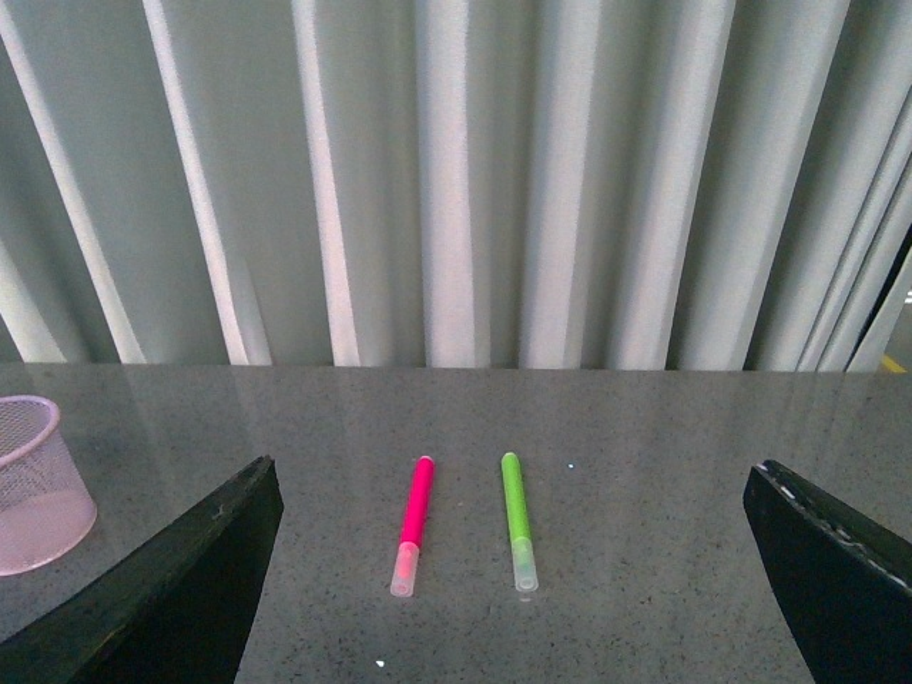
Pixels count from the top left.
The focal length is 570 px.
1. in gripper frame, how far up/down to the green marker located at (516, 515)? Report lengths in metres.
0.263 metres down.
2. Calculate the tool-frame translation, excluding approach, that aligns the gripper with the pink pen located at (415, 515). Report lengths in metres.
0.041 metres left, 0.262 metres down.
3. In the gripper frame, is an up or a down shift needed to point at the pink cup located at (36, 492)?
Down.
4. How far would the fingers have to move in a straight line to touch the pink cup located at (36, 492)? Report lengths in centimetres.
About 41.9 centimetres.
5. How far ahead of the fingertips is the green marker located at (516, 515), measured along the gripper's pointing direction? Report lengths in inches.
About 9.5 inches.
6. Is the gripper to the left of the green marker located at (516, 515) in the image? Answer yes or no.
Yes.
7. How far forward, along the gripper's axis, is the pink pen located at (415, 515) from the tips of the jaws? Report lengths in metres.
About 0.240 metres.
